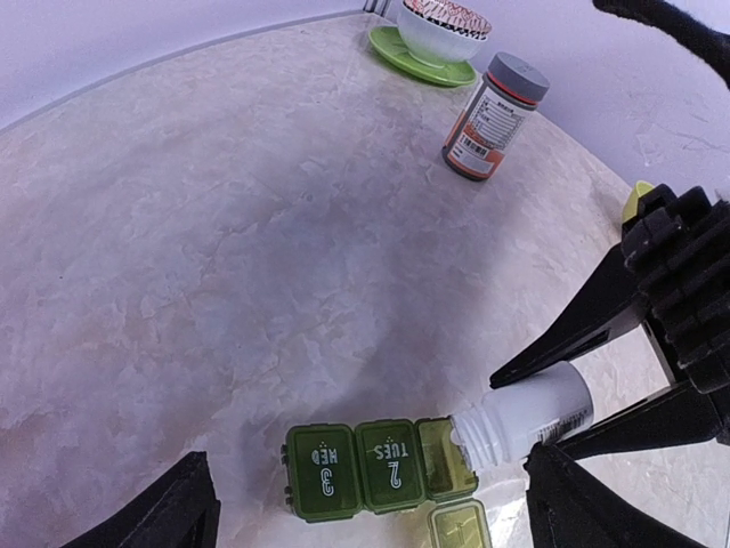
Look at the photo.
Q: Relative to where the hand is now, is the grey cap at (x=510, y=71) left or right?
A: right
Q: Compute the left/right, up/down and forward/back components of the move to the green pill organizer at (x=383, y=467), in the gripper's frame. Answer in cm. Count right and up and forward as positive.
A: 0.6, -5.6, 4.4
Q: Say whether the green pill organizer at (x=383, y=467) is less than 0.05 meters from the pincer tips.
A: no
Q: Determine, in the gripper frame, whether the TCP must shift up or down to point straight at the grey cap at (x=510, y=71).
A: up
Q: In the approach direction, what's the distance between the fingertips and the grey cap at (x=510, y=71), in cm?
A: 24.5
